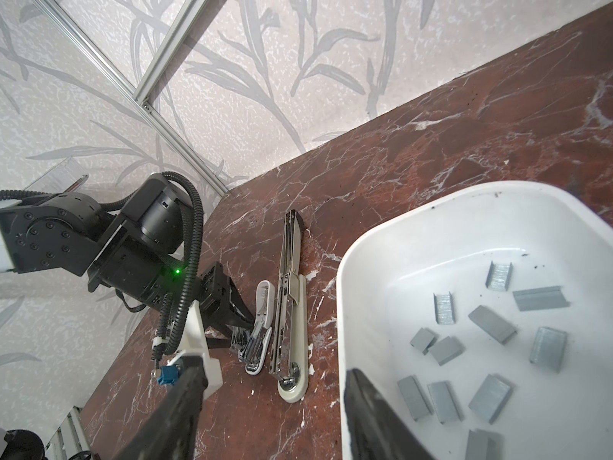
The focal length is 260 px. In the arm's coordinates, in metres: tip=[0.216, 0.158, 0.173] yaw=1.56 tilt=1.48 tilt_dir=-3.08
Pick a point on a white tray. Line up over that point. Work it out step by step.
White tray: at (576, 413)
Where the gripper would land: below the picture
Gap right in the picture ≈ 0.094 m
Gap up in the picture ≈ 0.018 m
Picture right, in the arm's axes = (cos(yaw), sin(yaw)) = (cos(1.56), sin(1.56)) = (0.011, 1.000)
Picture up, in the arm's axes = (-sin(yaw), cos(yaw)) = (-1.000, 0.011)
Move = gap right × picture right + gap up × picture up = 0.094 × (0.011, 1.000) + 0.018 × (-1.000, 0.011) = (-0.017, 0.094) m
Target = tip + move = (0.216, 0.158) + (-0.017, 0.094) = (0.199, 0.252) m
Distance to move = √((-0.017)² + 0.094²) = 0.096 m
Lined up before the move (within 0.02 m)? 0.096 ≥ 0.02, so no
